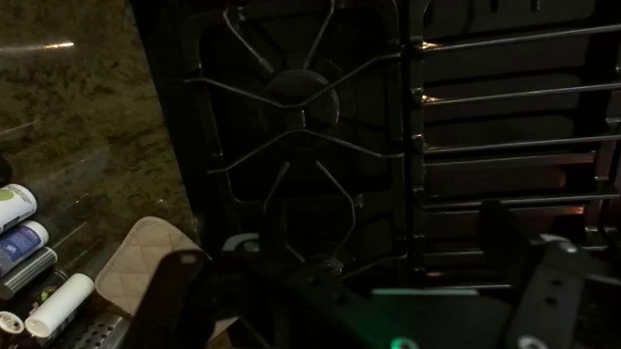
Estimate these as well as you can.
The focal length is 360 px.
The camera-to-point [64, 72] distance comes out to 0.424 meters.
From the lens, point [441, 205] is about 0.424 meters away.
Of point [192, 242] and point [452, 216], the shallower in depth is point [452, 216].
